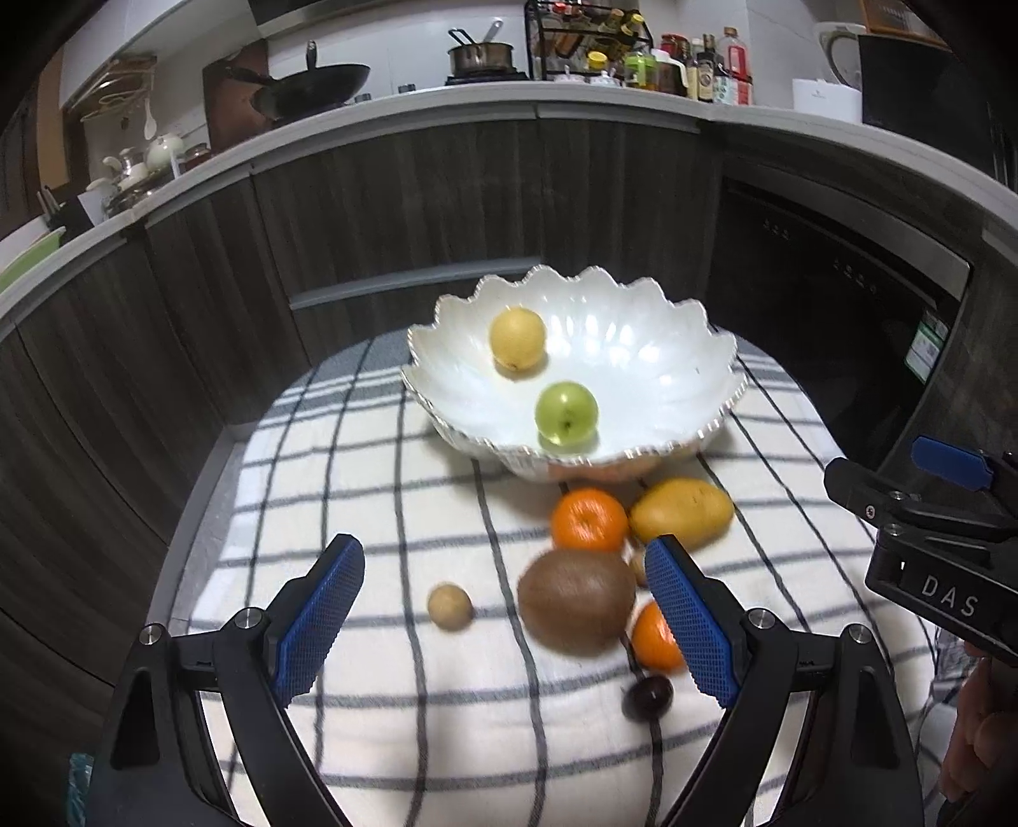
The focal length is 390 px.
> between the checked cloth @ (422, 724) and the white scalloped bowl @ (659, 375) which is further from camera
the white scalloped bowl
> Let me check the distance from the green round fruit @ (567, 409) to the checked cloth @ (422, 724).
about 22.5cm
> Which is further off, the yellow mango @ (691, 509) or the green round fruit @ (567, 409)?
the green round fruit
